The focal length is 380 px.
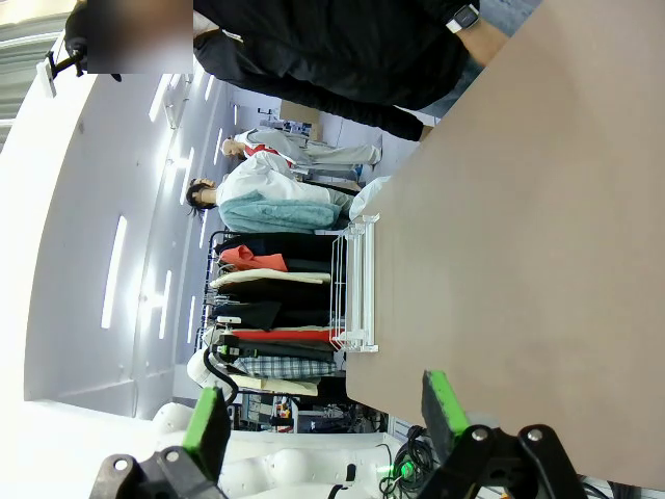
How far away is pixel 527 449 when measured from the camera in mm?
82

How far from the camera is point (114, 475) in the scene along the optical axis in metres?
0.078

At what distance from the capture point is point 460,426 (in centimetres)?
10.1

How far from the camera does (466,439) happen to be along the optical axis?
91 millimetres

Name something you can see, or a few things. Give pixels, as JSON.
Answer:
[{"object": "dispenser", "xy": [353, 286]}]

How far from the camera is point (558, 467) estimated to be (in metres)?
0.073

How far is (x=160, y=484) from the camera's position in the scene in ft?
0.267

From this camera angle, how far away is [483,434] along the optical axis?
9.2 centimetres

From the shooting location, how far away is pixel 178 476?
3.20 inches
